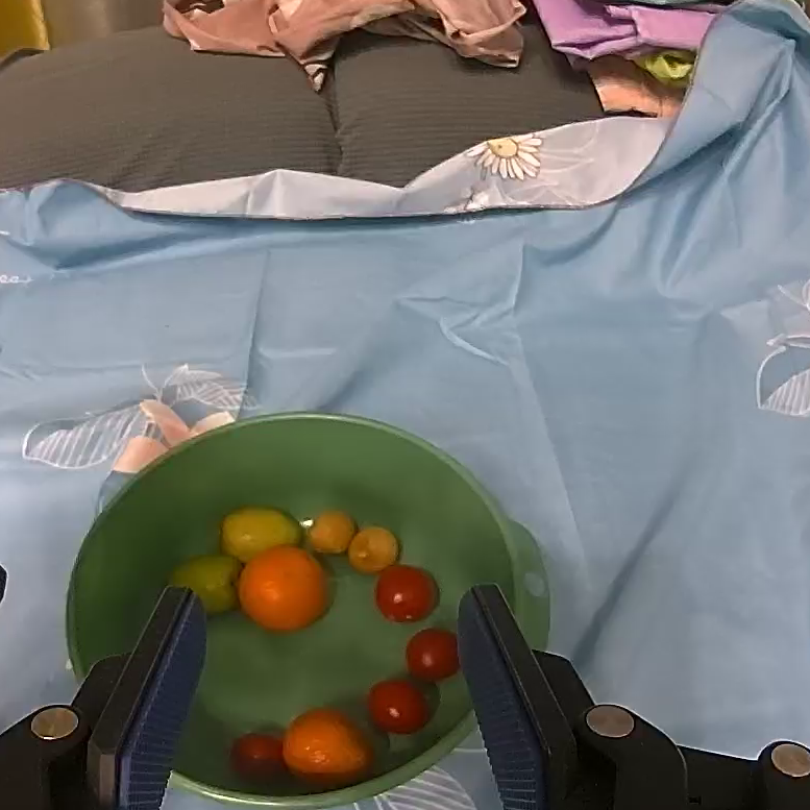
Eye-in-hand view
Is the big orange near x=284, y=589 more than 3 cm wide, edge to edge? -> yep
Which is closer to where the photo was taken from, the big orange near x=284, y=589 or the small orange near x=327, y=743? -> the small orange
